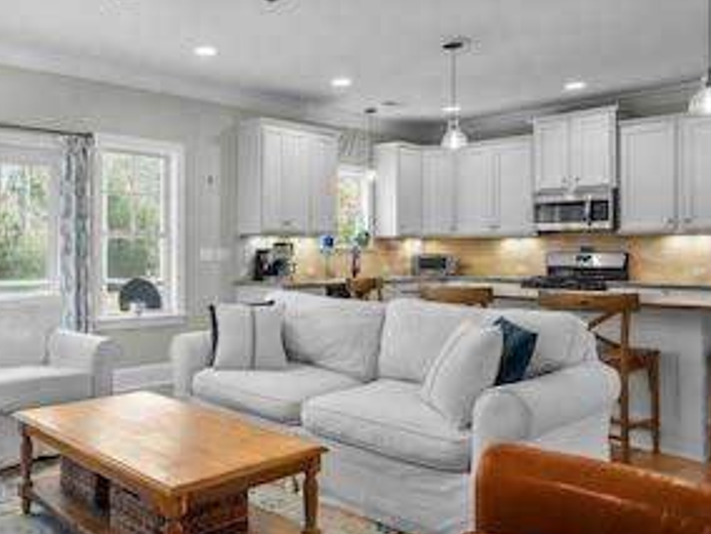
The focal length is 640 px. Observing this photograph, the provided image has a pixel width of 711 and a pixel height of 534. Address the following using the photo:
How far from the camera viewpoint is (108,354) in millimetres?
3609

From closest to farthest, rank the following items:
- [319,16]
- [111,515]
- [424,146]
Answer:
[111,515]
[319,16]
[424,146]

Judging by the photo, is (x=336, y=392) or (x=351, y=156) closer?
(x=336, y=392)

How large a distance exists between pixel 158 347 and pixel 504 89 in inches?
166

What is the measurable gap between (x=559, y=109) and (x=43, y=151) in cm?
568

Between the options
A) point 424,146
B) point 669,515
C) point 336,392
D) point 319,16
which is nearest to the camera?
point 669,515

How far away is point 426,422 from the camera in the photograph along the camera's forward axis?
2927mm

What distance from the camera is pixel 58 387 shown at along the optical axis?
132 inches

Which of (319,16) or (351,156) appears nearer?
(319,16)

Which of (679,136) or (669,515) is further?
(679,136)

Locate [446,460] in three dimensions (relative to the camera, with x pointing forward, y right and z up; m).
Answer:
(2.80, 0.32, -0.77)

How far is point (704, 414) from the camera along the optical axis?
443cm

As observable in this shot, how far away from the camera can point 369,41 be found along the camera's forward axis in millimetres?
5028

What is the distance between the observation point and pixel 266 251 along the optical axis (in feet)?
21.5

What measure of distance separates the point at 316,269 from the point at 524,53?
3.07 meters

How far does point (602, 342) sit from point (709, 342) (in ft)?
1.84

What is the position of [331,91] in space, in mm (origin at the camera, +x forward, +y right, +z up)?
(6608, -310, 1782)

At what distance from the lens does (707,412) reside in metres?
4.47

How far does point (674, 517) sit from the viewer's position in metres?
1.76

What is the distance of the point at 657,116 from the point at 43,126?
19.2 feet

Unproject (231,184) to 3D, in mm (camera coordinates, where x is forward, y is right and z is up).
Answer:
(6286, -1273, 832)

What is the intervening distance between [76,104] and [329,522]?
378 cm

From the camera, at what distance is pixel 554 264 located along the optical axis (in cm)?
793
